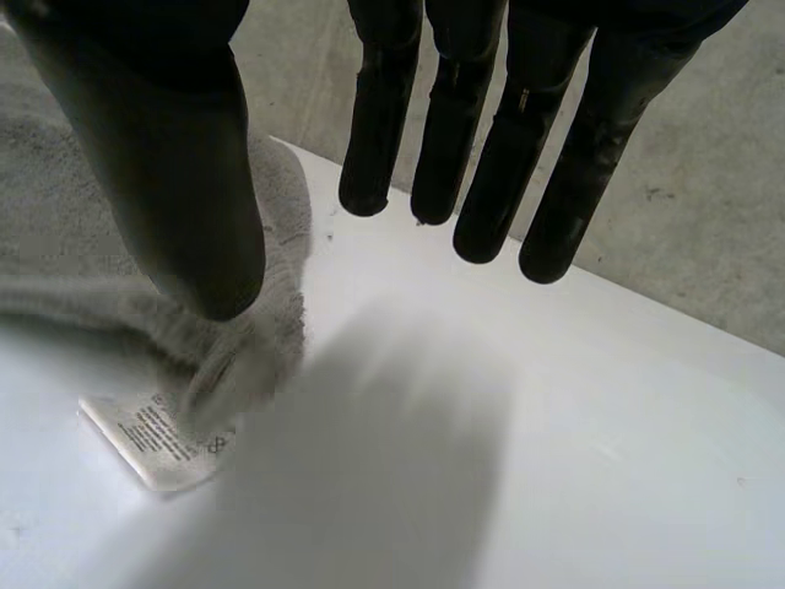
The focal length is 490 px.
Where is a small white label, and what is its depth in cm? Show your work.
Pixel: (137, 426)
Edge pixels: (82, 413), (216, 467)
Span in the image = √((216 - 82)² + (467 - 413)²) = 144 px
Actual span ≈ 4.6 cm
Distance = focal length × actual span / span in the image = 490 × 4.6 / 144 = 15.7 cm
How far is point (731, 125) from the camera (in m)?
0.476
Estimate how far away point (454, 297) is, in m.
0.343
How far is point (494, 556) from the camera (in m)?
0.157
